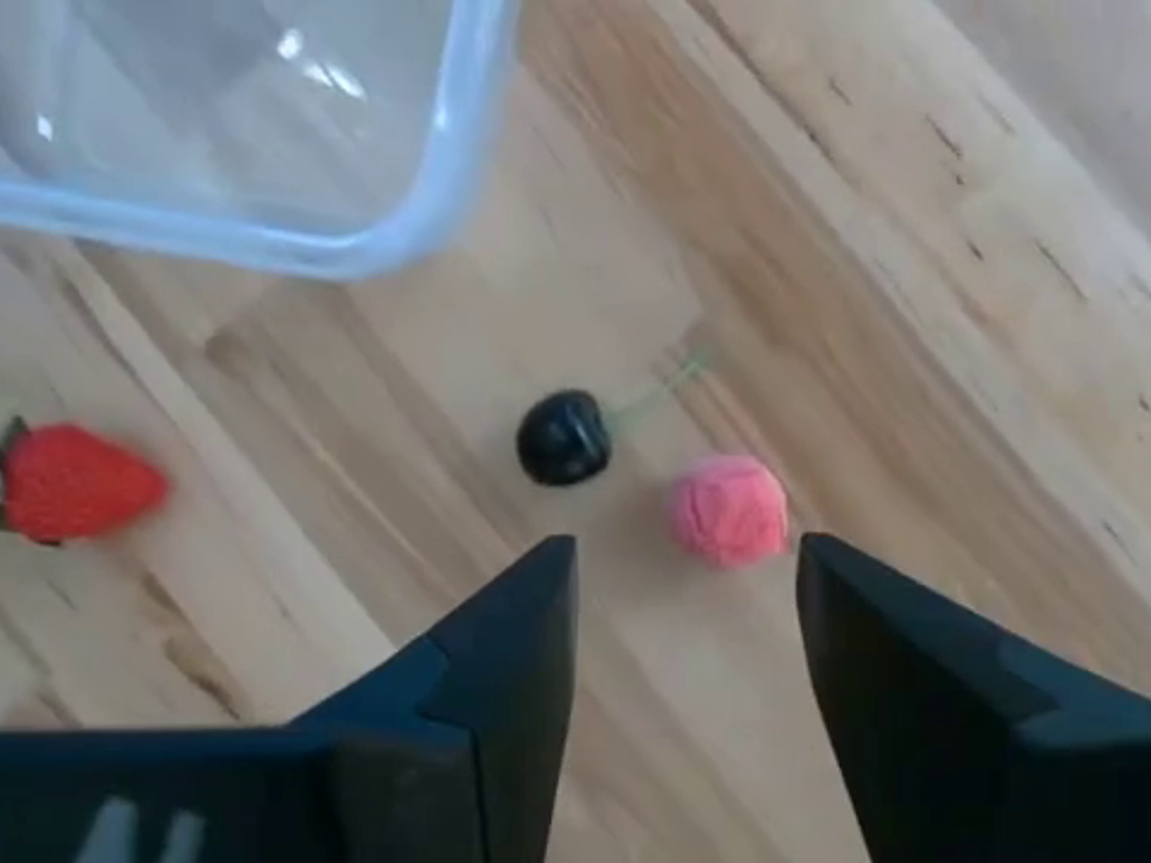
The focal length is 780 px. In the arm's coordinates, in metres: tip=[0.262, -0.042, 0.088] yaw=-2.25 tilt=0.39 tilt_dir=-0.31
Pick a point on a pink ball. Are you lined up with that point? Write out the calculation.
Pink ball: at (730, 509)
Spot straight below the gripper: (709, 507)
Gap right in the image ≈ 0.005 m
Gap up in the image ≈ -0.001 m
Image right, in the arm's axes = (cos(yaw), sin(yaw)) = (cos(-2.25), sin(-2.25)) = (-0.628, -0.778)
Image up, in the arm's axes = (-sin(yaw), cos(yaw)) = (0.778, -0.628)
Move = gap right × image right + gap up × image up = 0.005 × (-0.628, -0.778) + (-0.001) × (0.778, -0.628) = (-0.004, -0.003) m
Target = tip + move = (0.262, -0.042) + (-0.004, -0.003) = (0.258, -0.045) m
Length of the move = √((-0.004)² + (-0.003)²) = 0.005 m
Lined up (within 0.02 m)? 0.005 < 0.02, so yes
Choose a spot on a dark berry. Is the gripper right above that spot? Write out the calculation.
Dark berry: at (564, 442)
Spot straight below the gripper: (709, 507)
Gap right in the image ≈ -0.037 m
Gap up in the image ≈ 0.015 m
Image right, in the arm's axes = (cos(yaw), sin(yaw)) = (cos(-2.25), sin(-2.25)) = (-0.628, -0.778)
Image up, in the arm's axes = (-sin(yaw), cos(yaw)) = (0.778, -0.628)
Move = gap right × image right + gap up × image up = -0.037 × (-0.628, -0.778) + 0.015 × (0.778, -0.628) = (0.035, 0.019) m
Target = tip + move = (0.262, -0.042) + (0.035, 0.019) = (0.297, -0.023) m
Length of the move = √(0.035² + 0.019²) = 0.040 m
Lined up (within 0.02 m)? 0.040 ≥ 0.02, so no
